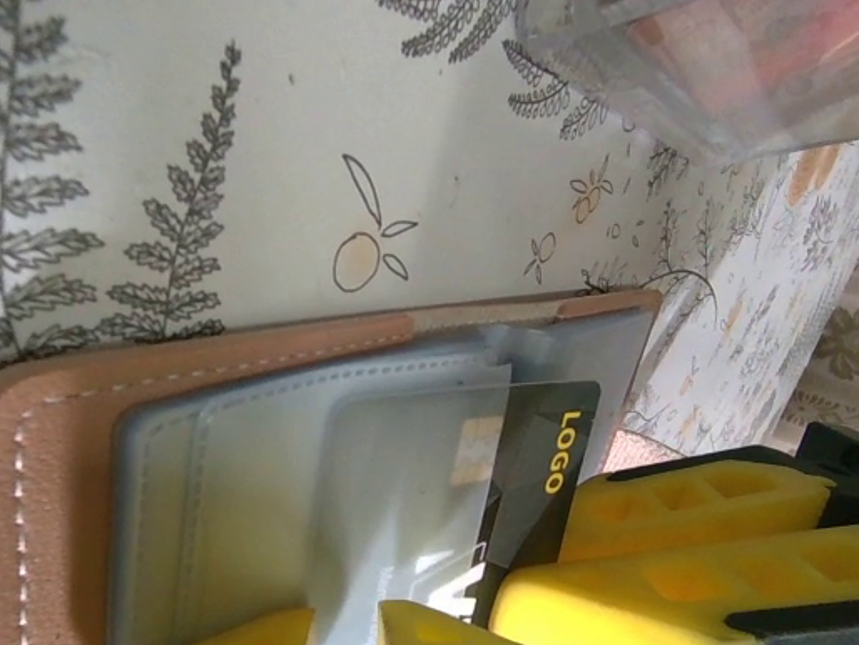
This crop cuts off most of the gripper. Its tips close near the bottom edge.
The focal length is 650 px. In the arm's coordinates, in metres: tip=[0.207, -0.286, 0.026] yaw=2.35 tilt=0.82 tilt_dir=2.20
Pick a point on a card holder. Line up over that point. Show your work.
Card holder: pixel (45, 498)
Spot straight below the gripper: (329, 621)
Error right in the image ≈ -0.030 m
Error up in the image ≈ 0.039 m
Image right, in the arm's axes = (cos(yaw), sin(yaw)) = (cos(2.35), sin(2.35)) = (-0.703, 0.711)
Image up, in the arm's axes = (-sin(yaw), cos(yaw)) = (-0.711, -0.703)
Move = error right × image right + error up × image up = -0.030 × (-0.703, 0.711) + 0.039 × (-0.711, -0.703) = (-0.007, -0.049) m
Target = tip + move = (0.207, -0.286) + (-0.007, -0.049) = (0.200, -0.335) m
Distance to move = √((-0.007)² + (-0.049)²) = 0.049 m
Already lined up (within 0.02 m)? 0.049 ≥ 0.02, so no
